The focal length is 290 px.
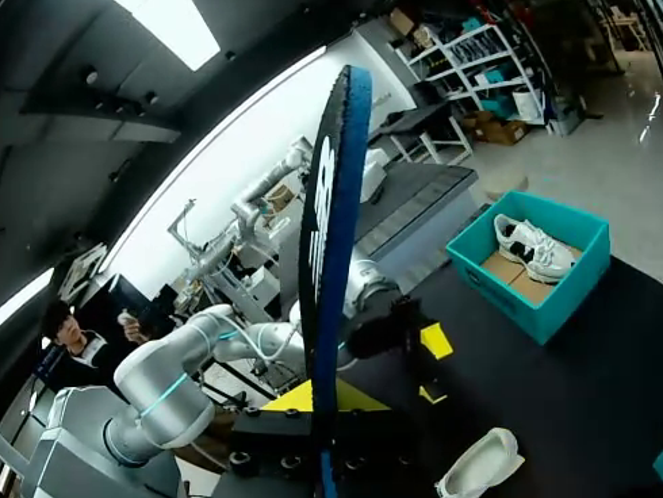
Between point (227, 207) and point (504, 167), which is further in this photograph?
point (227, 207)

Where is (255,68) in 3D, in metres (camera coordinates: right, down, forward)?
(-1.229, -3.019, 3.902)

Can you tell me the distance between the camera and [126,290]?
219.8cm

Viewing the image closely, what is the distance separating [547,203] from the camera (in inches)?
23.52

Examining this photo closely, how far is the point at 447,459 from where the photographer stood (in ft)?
1.404

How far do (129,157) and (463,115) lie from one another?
5.655 metres

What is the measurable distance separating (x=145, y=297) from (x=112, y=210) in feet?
10.038

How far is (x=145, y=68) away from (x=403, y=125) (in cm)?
334.9

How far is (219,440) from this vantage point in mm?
1260

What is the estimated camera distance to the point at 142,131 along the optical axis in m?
2.815

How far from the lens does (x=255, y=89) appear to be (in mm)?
3996

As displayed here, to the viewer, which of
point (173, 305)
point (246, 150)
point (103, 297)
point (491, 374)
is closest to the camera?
point (491, 374)

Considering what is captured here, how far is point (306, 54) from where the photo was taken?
3.876m

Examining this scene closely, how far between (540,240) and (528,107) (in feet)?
10.172

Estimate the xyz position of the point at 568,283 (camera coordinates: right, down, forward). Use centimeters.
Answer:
(48.1, 5.5, 42.4)

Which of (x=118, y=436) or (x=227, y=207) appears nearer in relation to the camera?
(x=118, y=436)

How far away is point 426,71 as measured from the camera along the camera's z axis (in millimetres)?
4000

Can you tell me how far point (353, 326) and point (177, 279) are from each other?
208.05 inches

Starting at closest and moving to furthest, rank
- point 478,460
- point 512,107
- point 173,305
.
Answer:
point 478,460 → point 512,107 → point 173,305

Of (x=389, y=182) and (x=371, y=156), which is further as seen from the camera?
(x=371, y=156)

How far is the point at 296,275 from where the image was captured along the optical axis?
178.8 centimetres

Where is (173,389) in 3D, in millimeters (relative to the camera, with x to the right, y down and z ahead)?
(-262, 226, 376)

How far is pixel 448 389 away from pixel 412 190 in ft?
4.171
